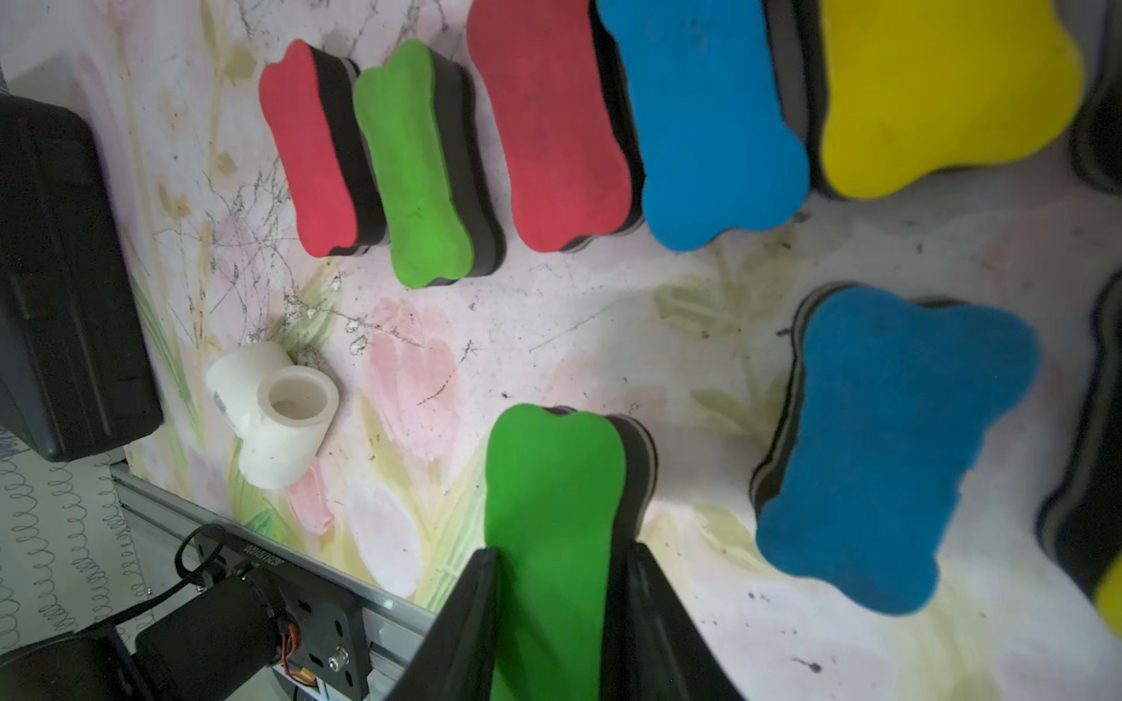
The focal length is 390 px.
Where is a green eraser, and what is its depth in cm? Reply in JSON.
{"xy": [415, 103], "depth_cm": 12.5}
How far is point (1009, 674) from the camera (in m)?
0.102
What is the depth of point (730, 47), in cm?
8.6
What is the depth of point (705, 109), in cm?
9.0
